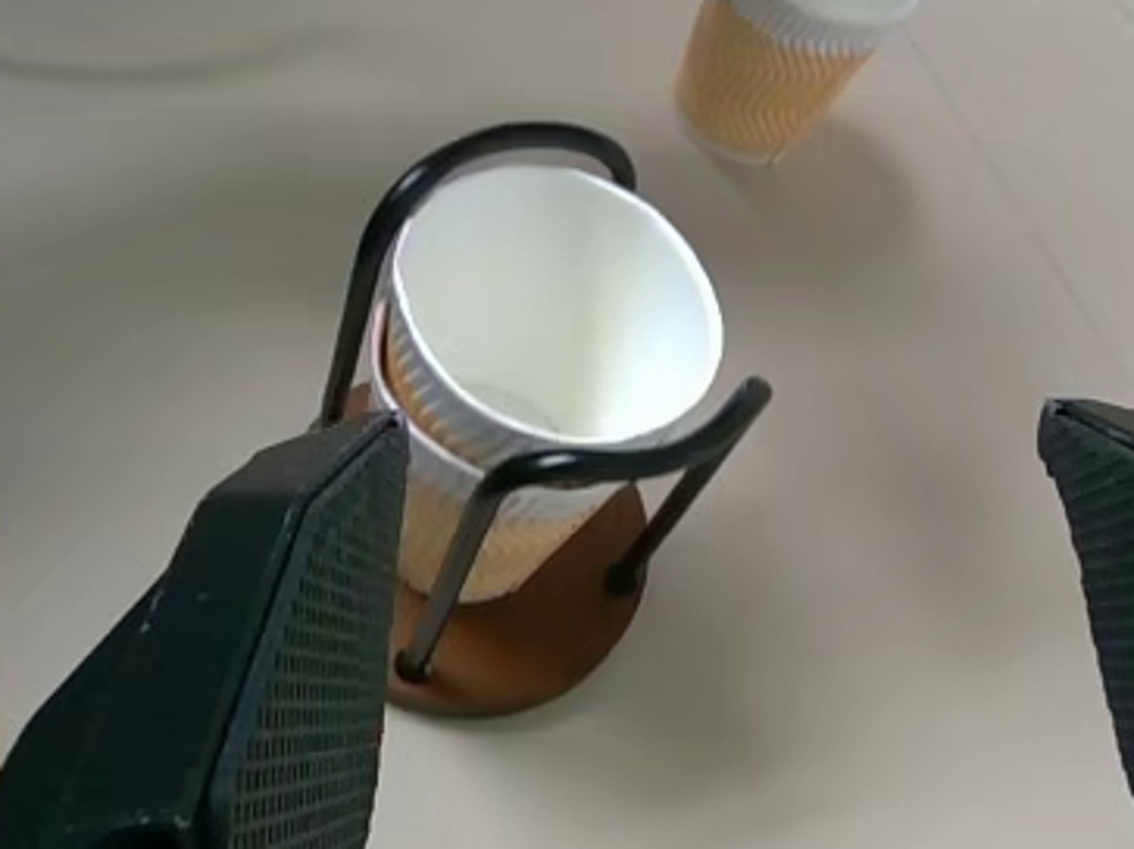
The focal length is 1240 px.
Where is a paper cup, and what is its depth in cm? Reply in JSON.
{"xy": [557, 316], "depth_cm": 29.0}
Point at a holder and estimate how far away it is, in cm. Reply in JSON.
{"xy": [501, 657], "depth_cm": 32.0}
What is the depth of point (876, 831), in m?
0.329
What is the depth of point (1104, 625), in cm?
9.7
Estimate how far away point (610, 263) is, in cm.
28.6
